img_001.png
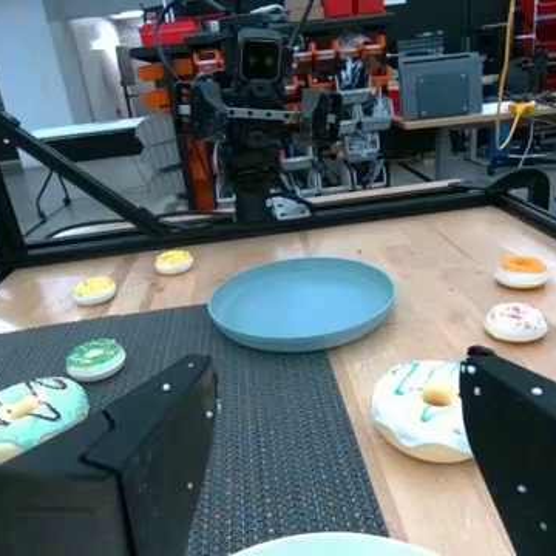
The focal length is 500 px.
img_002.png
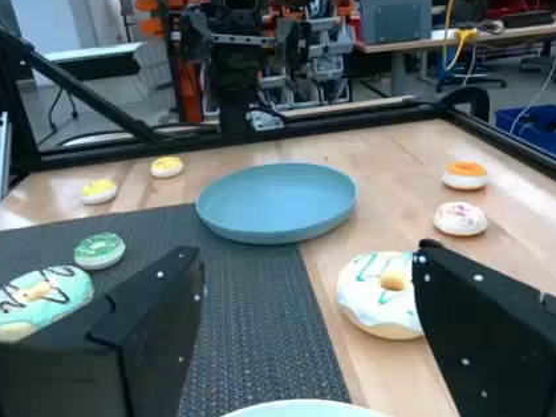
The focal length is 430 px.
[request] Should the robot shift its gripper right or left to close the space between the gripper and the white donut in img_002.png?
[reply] right
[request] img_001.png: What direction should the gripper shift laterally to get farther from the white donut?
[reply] left
